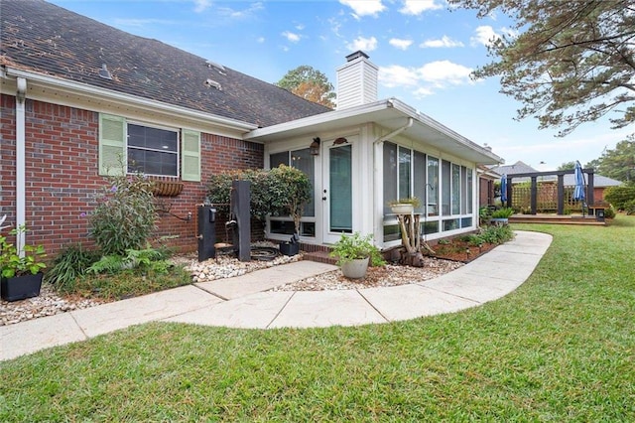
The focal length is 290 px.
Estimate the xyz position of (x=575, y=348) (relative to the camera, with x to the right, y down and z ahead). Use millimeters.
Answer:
(1996, 1054, 2271)

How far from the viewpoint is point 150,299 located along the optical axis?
3490 millimetres

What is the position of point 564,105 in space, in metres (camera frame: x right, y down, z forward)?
(5.84, -2.50, 6.96)

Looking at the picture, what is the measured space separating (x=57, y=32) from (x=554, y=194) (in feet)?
72.3

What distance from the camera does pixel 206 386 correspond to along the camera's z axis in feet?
5.90

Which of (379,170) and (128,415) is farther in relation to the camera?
(379,170)

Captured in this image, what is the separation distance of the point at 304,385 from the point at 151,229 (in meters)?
3.88

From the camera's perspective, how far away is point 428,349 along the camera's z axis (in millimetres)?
2242

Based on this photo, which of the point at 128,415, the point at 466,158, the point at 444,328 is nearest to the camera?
the point at 128,415

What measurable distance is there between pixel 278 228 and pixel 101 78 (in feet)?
14.1

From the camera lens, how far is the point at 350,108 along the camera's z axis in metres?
4.84

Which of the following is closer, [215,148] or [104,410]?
[104,410]

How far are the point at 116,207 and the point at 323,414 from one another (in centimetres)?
412

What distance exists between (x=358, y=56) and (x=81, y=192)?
21.6 ft

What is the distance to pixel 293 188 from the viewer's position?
576 cm

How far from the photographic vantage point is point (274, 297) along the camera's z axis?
138 inches

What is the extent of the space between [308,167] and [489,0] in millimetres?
4411

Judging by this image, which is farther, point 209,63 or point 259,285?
point 209,63

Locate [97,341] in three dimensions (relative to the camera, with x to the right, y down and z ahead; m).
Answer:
(-1.78, 1.05, 2.39)

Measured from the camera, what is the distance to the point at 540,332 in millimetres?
2533

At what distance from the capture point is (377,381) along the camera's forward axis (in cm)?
185

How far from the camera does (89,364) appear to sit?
203cm

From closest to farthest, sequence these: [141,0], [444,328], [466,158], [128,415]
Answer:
[128,415], [444,328], [141,0], [466,158]
